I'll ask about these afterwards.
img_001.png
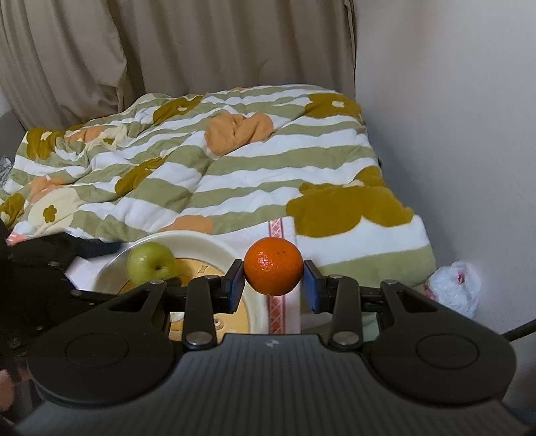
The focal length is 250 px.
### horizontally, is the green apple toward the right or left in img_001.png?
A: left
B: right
A

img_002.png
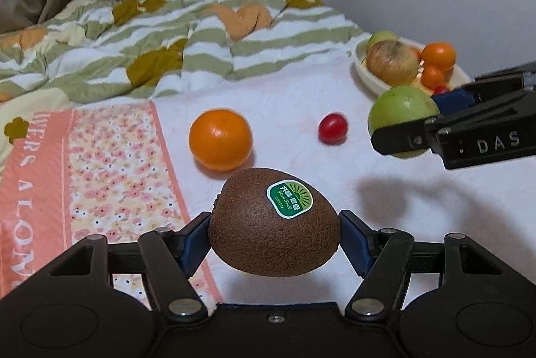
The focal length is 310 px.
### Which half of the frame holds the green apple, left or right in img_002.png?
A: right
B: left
A

